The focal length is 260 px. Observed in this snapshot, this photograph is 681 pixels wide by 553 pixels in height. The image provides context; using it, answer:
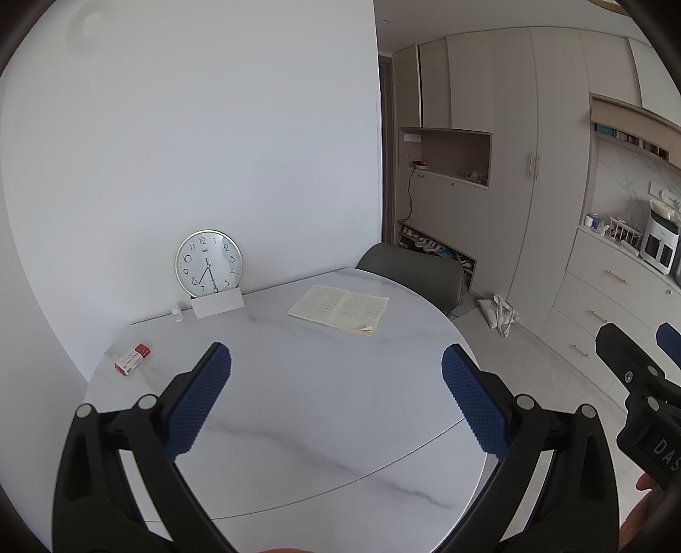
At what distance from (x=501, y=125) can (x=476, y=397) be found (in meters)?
2.064

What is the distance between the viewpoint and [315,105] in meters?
0.789

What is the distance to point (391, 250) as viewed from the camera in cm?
113.8

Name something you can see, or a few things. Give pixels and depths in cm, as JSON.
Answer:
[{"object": "round clock", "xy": [209, 263], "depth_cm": 86.5}, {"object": "open booklet", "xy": [339, 305], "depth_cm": 92.0}, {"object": "grey chair", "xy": [410, 272], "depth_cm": 104.8}, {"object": "white card", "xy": [217, 304], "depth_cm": 88.3}, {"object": "round white marble table", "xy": [298, 409], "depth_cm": 56.8}]

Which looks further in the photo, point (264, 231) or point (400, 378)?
point (264, 231)

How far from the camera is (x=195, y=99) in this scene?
1.990 ft

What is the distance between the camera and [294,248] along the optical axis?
1.025 m

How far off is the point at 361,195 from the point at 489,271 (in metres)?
1.500

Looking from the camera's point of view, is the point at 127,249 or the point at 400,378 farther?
the point at 127,249

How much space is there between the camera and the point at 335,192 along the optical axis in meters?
0.993

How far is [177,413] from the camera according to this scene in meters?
0.067

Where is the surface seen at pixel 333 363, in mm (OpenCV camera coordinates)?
(-8, 237, 693)

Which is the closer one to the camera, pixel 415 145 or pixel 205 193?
pixel 205 193

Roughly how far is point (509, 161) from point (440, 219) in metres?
0.957

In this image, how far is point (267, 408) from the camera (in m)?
0.567

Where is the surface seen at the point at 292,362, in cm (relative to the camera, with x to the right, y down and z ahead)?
(-12.1, 23.9, 69.9)

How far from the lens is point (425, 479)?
1.267 ft

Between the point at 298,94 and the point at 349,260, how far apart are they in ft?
2.408
